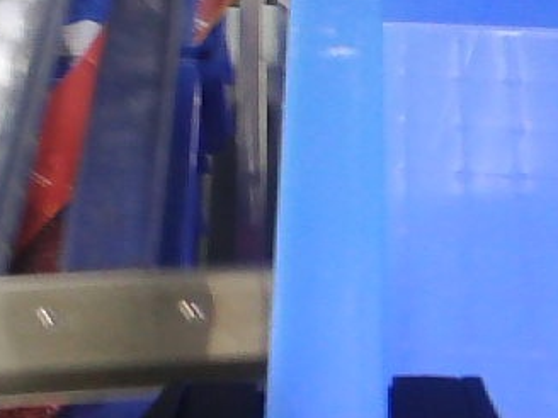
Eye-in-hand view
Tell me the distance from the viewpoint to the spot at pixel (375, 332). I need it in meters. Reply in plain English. I'd estimate 0.113m.
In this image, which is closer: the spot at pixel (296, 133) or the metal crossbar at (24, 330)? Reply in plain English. The spot at pixel (296, 133), it seems.
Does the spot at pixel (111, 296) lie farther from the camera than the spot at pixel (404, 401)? Yes
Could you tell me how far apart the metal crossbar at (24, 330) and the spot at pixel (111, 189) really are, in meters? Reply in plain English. The distance is about 0.077m.
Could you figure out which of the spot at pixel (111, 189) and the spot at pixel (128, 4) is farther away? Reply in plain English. The spot at pixel (128, 4) is further.
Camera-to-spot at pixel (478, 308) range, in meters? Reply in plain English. It's about 0.283m away.
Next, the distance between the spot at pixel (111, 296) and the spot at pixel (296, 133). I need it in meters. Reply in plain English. They're about 0.237m apart.
